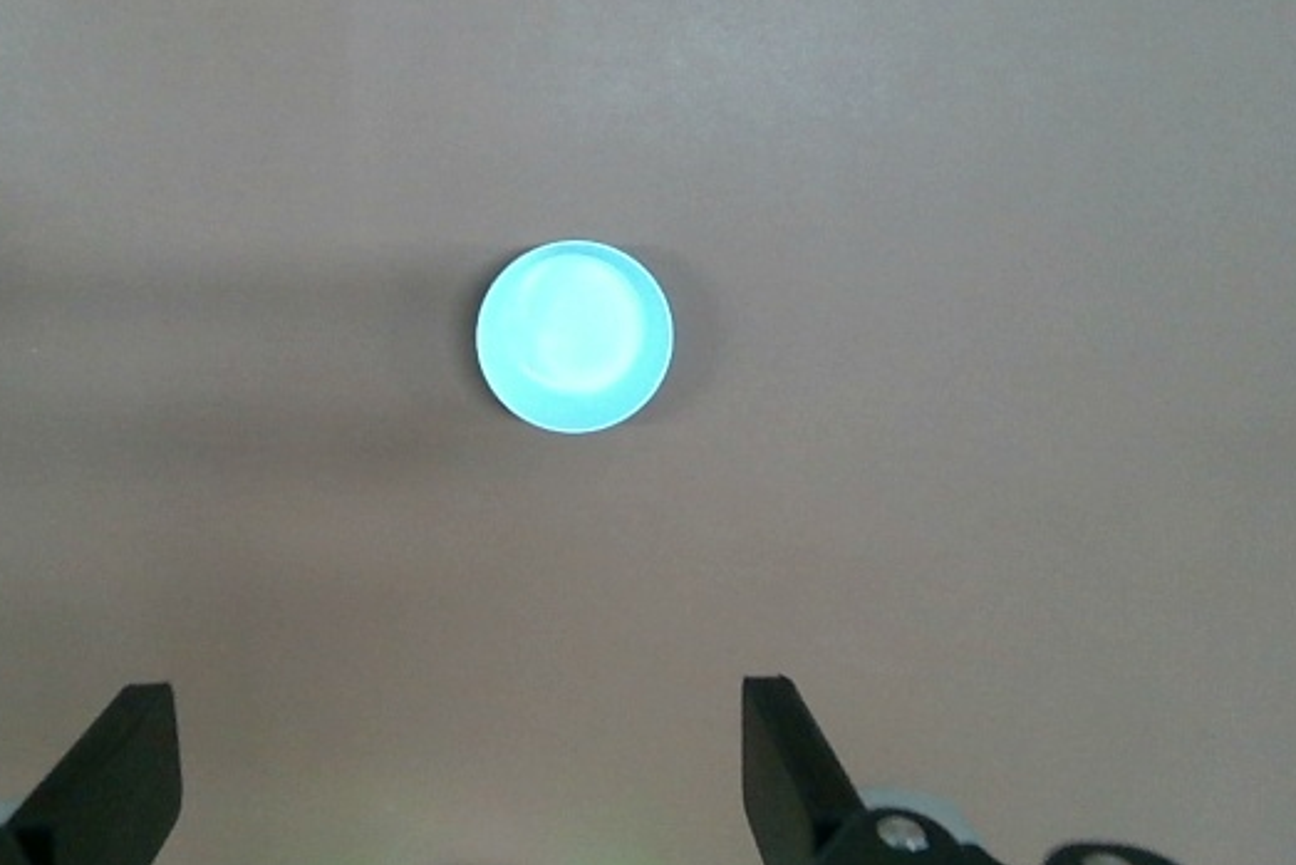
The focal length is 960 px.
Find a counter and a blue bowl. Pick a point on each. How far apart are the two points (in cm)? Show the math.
Counter: pixel (965, 45), depth ≈ 58.4 cm
Blue bowl: pixel (571, 338), depth ≈ 61.7 cm
Difference in the image plane ≈ 29.9 cm
Depth difference = 61.7 − 58.4 = 3.3 cm
Total distance = √(difference in the image plane² + depth difference²) = √(29.9² + 3.3²) = 30.1 cm
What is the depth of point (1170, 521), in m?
0.639
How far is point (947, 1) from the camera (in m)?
0.579
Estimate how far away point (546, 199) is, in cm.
61.3
